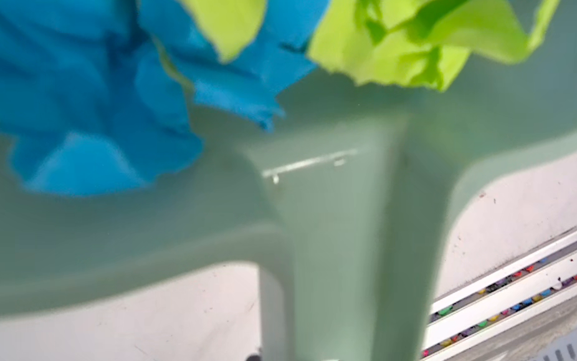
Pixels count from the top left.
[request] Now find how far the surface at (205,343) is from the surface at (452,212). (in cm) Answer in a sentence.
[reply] The straight-line distance between the surface at (452,212) and the surface at (205,343) is 32.1 cm.
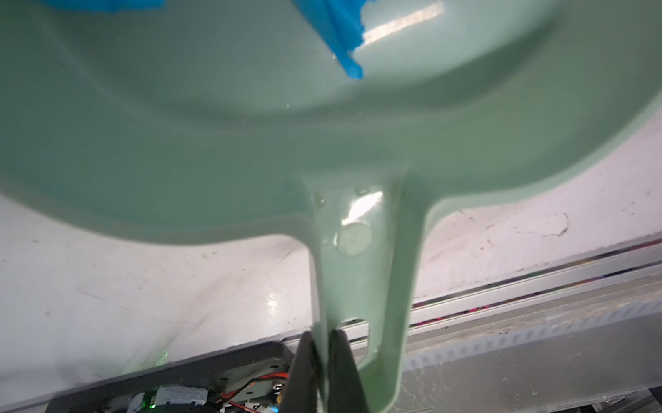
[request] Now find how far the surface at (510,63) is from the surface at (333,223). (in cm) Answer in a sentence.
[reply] The straight-line distance between the surface at (333,223) and the surface at (510,63) is 6.3 cm.
